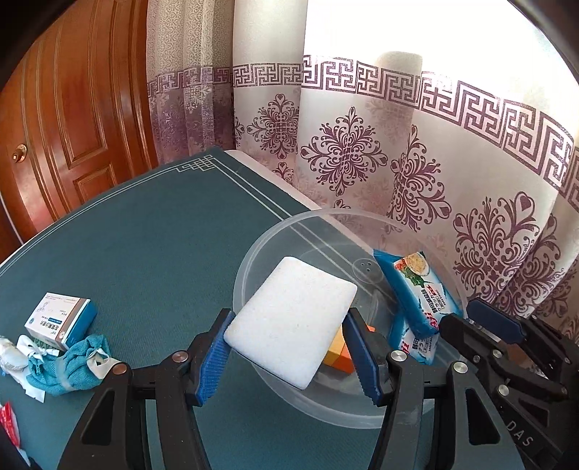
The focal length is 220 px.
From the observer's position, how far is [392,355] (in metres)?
0.075

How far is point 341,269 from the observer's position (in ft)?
0.779

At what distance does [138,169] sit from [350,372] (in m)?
0.998

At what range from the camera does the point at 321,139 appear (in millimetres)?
275

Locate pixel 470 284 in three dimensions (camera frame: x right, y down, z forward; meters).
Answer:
(0.184, 0.031, 0.174)

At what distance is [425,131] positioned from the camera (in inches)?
7.00

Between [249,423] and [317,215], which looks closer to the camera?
[249,423]

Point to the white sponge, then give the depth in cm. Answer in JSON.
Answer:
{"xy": [291, 320], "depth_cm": 9.9}

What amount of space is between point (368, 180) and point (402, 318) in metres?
0.245

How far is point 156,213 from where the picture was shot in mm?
287

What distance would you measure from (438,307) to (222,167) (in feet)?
1.340

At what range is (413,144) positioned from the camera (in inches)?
7.88

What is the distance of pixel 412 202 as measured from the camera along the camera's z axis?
231mm

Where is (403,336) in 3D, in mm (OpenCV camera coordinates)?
(93, 68, 160)

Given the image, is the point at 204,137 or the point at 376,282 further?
the point at 204,137

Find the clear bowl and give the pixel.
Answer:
(250, 264)

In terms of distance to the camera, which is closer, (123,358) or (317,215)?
(123,358)

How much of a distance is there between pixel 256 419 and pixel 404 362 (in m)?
0.124

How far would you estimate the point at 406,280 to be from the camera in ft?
0.572
